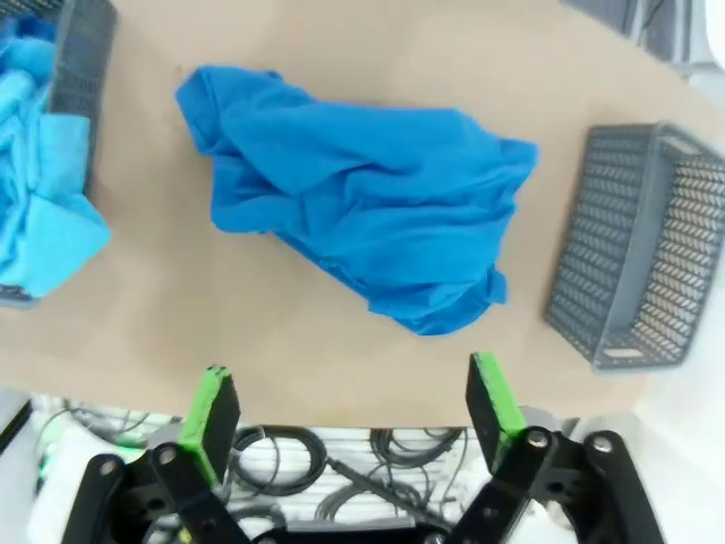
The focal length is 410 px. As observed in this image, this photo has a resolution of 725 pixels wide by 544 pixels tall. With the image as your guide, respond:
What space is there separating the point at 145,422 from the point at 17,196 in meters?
0.47

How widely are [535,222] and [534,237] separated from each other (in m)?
0.02

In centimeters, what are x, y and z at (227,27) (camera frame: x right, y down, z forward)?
(-14.2, -25.4, 34.5)

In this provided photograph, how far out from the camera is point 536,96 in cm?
42.9

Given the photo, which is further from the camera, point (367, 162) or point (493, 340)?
point (493, 340)

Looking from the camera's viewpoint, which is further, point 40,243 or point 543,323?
point 543,323

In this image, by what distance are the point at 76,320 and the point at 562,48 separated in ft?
2.21

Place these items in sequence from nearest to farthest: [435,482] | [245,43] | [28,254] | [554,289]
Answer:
1. [28,254]
2. [245,43]
3. [554,289]
4. [435,482]

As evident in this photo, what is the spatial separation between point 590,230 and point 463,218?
225mm

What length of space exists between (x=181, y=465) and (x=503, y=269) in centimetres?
45.9

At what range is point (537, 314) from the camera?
1.693 ft

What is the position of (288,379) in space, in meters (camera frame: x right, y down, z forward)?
(-0.092, 0.117, 0.466)

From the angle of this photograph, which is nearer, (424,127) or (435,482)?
(424,127)

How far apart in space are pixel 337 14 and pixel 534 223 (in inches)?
13.14

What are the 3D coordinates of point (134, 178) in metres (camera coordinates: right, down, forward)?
(-0.240, -0.104, 0.369)

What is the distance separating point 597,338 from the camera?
417mm

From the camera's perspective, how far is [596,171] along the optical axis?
17.47 inches

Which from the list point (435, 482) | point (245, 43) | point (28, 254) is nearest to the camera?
point (28, 254)

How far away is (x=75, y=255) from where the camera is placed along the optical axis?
0.892 feet

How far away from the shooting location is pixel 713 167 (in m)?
0.41

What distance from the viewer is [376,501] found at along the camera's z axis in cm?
73.6

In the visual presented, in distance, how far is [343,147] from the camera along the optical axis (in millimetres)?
296

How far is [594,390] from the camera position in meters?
0.59
